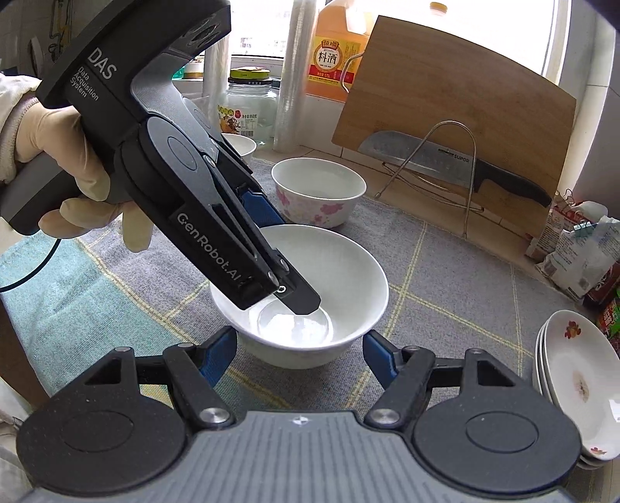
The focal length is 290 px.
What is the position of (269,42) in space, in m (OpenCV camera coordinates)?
(-0.077, -0.566, 0.572)

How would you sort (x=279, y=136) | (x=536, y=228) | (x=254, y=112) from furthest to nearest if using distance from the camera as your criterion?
(x=279, y=136) → (x=254, y=112) → (x=536, y=228)

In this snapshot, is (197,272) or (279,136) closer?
(197,272)

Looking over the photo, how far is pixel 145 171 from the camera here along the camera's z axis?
81 millimetres

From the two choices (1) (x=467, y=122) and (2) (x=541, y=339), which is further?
(1) (x=467, y=122)

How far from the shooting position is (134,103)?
0.254 feet

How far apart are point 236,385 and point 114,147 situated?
6.37 inches

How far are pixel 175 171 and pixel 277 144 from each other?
17.90 inches

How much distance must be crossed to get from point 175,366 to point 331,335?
0.112 meters

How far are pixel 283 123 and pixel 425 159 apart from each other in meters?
0.255

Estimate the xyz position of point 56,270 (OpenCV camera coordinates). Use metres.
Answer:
(-0.254, 0.006, 0.221)

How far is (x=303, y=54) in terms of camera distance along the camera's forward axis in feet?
1.258

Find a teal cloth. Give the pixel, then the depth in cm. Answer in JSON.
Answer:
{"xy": [58, 279], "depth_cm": 21.4}

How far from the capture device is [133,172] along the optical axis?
0.080 metres

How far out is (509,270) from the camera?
326mm

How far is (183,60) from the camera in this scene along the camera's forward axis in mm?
103

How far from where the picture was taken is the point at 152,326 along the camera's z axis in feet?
0.667

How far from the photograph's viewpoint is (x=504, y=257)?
1.147ft
